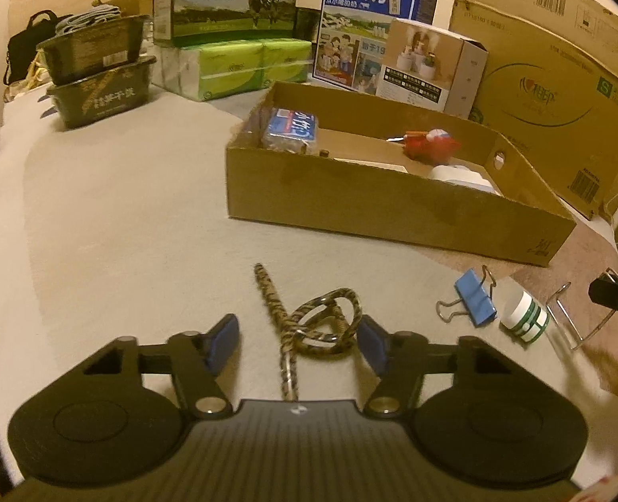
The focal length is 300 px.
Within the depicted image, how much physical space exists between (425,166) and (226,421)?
1.218 feet

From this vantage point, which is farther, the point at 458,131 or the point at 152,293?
the point at 458,131

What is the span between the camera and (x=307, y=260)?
21.7 cm

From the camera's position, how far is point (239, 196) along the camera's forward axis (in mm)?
219

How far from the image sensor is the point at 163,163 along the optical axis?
0.940 feet

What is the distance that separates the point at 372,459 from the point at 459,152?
0.443 m

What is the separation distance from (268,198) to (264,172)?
0.022 m

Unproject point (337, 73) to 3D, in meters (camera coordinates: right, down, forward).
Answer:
(0.065, -0.385, 0.562)

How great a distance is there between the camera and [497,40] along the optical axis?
0.341 m

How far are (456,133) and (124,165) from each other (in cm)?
43.7

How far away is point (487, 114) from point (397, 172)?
418mm

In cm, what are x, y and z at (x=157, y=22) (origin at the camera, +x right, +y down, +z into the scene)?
(-27.7, -42.6, 37.3)

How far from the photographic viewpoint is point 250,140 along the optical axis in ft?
0.810

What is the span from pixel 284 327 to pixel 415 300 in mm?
100

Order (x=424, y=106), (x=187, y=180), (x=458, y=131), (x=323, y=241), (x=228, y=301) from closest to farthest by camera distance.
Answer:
(x=228, y=301) < (x=323, y=241) < (x=187, y=180) < (x=458, y=131) < (x=424, y=106)

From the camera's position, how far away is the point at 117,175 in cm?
26.3

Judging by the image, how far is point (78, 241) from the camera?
195mm

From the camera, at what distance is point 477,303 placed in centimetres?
19.3

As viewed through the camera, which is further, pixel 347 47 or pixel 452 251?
pixel 347 47

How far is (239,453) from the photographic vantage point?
0.150 feet

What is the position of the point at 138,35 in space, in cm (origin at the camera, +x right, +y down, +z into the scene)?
(-27.9, -35.9, 33.2)

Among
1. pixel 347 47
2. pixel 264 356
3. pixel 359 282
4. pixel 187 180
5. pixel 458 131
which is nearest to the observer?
pixel 264 356
